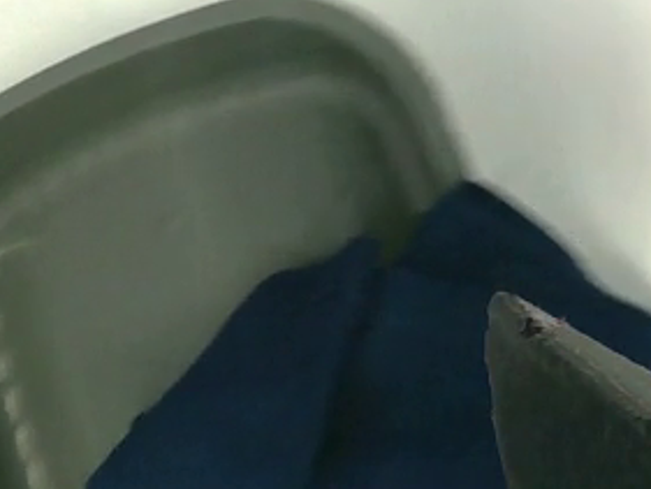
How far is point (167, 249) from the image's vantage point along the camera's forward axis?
36.9cm

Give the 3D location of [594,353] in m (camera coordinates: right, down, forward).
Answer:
(0.034, 0.014, 0.121)

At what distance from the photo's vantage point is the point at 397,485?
0.253m

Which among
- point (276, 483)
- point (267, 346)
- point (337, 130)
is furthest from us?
point (337, 130)

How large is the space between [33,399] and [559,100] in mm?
251

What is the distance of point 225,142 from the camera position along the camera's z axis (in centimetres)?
35.7

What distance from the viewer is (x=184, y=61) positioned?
1.034ft

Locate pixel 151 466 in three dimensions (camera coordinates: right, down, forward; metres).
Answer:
(-0.057, 0.072, 0.291)

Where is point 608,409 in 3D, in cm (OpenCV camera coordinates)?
(3.1, 1.8, 10.6)

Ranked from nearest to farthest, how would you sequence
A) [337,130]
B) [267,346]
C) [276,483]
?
[276,483]
[267,346]
[337,130]

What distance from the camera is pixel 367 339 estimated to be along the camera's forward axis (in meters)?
0.276

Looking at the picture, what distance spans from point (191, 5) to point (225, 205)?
8.2 cm

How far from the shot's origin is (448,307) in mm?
271

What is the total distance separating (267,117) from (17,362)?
0.160m

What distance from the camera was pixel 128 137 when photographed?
14.40 inches

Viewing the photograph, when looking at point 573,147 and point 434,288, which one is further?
point 573,147

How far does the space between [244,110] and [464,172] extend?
0.376ft

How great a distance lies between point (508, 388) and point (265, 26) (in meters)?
0.182

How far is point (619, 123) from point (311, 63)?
10.7 cm

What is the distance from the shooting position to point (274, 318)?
12.01 inches

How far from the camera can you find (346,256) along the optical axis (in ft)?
0.975

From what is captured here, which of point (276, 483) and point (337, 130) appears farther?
point (337, 130)
